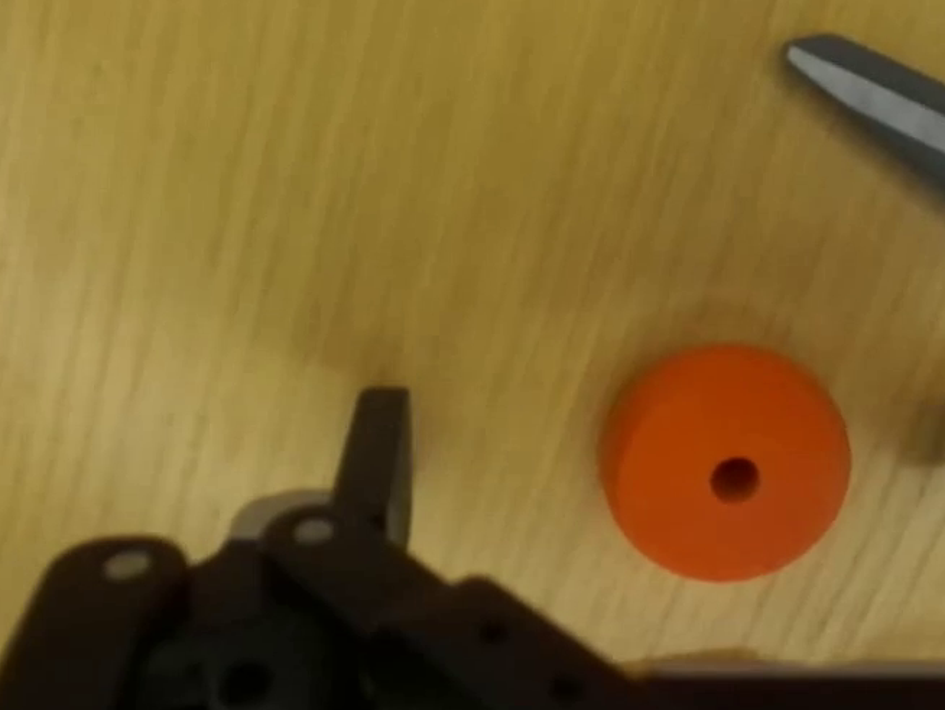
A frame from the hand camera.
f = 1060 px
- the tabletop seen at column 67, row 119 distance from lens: 5.7 inches
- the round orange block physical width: 1.4 inches
